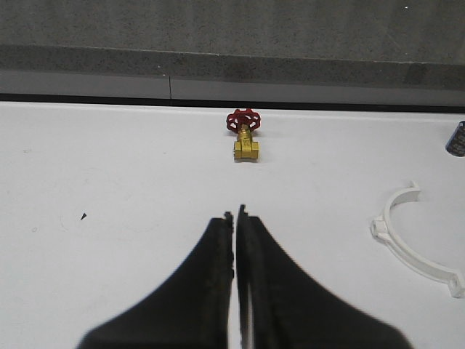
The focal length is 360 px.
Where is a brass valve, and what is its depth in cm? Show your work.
Location: (243, 121)
Opposite edges: (243, 110), (243, 158)
Span in the image = 158 - 110 = 48 px
True span ≈ 7.2 cm
Depth = focal length * true span / span in the image = 360 * 7.2 / 48 = 54.0 cm
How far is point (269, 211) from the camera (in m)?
0.438
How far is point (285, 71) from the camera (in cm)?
56.3
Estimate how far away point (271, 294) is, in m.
0.072
